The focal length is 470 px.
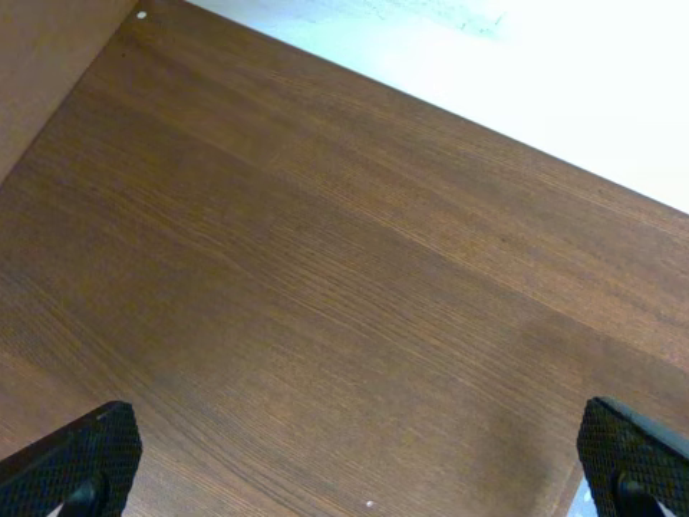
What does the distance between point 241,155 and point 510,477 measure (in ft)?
1.33

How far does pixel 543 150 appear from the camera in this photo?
0.48 metres

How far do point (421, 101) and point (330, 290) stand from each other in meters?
0.23

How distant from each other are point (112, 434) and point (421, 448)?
367 millimetres

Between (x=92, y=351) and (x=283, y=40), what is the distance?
38.8 centimetres

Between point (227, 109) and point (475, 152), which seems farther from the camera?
point (227, 109)

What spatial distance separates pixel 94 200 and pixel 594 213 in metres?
0.52

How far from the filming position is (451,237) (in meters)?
0.46

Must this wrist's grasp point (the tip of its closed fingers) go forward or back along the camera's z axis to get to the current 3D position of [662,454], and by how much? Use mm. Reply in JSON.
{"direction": "back", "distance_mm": 27}

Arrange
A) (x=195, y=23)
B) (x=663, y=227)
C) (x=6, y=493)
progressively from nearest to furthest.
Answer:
(x=6, y=493) < (x=663, y=227) < (x=195, y=23)

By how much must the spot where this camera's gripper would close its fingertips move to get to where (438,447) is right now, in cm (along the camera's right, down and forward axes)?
(8.1, 13.4, 31.4)

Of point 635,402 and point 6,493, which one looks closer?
point 6,493

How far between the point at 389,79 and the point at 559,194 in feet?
0.71

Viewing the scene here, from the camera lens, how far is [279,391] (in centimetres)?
43.2

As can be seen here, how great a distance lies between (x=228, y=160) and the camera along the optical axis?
0.50 m

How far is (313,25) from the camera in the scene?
49.3cm

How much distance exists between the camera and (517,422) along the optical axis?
0.41 m

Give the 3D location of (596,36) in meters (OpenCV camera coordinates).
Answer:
(0.188, -0.166, 0.338)

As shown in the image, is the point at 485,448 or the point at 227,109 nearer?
the point at 485,448

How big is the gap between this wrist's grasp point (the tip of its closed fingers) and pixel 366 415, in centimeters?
34.4

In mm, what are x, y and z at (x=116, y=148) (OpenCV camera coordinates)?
(-245, -119, 512)

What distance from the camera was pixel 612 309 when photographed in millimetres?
430

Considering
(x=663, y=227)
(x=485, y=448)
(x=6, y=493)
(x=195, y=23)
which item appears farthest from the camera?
(x=195, y=23)

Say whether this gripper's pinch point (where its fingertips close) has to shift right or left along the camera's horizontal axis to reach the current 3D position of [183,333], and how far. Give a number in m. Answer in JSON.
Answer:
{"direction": "left", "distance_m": 0.157}

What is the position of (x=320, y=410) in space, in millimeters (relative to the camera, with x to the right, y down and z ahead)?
(-21, 138, 425)

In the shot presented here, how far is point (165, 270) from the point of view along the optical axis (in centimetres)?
47.1

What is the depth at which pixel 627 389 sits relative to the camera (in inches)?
16.17
